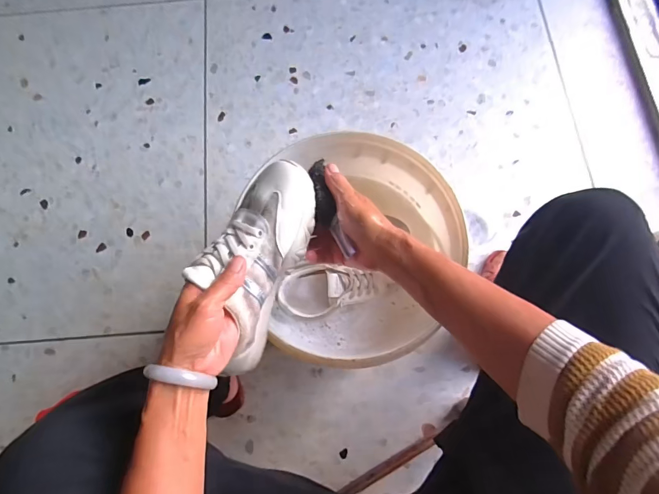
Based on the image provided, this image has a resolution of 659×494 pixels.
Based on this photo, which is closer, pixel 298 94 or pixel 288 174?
pixel 288 174

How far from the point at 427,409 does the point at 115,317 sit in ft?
2.263

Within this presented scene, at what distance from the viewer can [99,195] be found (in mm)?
867

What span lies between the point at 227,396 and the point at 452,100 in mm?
860

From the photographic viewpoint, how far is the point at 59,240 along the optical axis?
0.839 meters

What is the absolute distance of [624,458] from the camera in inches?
8.70

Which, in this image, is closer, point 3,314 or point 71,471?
point 71,471

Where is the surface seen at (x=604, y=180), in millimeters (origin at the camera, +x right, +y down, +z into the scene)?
(658, -160, 872)

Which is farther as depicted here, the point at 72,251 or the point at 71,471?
the point at 72,251

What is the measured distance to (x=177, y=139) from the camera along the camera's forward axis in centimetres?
90.6

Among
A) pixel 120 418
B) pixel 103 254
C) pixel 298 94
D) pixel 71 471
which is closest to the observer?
pixel 71 471

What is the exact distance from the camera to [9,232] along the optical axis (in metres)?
0.839

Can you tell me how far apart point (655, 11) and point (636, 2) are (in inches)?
2.11

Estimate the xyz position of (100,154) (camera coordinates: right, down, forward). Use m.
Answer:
(-0.562, -0.228, 0.895)

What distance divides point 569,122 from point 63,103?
4.169ft

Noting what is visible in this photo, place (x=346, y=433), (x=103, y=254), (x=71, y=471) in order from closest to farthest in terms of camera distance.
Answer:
1. (x=71, y=471)
2. (x=346, y=433)
3. (x=103, y=254)

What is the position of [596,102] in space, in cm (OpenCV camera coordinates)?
(69.3, -37.6, 94.5)

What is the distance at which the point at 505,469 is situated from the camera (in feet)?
1.130

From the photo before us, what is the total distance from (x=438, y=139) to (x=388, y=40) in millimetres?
315

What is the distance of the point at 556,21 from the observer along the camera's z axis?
3.312ft

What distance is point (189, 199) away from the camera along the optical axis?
2.835ft

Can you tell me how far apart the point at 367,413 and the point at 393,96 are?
2.468ft

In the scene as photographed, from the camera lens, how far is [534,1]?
3.306 ft
